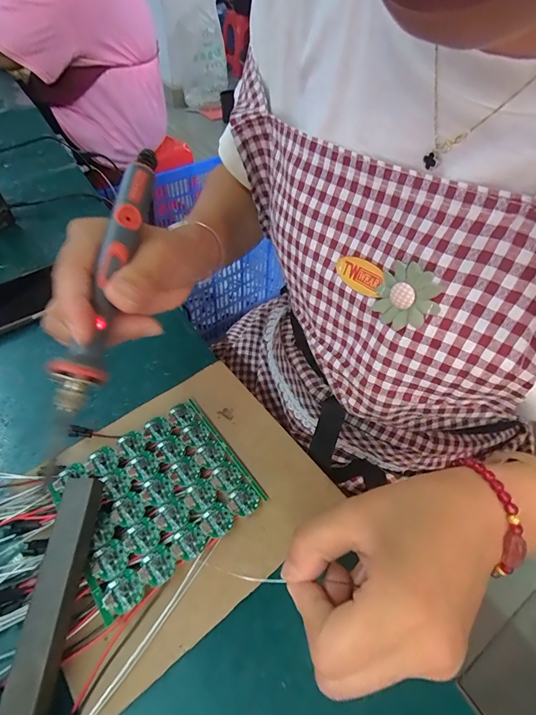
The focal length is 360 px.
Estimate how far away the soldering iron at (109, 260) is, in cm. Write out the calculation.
Edges: (152, 194), (43, 469)
True span across the view ≈ 16.2 cm
Apparent span = √((152 - 43)² + (469 - 194)²) = 296 px
Distance = focal length × true span / apparent span = 360 × 16.2 / 296 = 19.7 cm
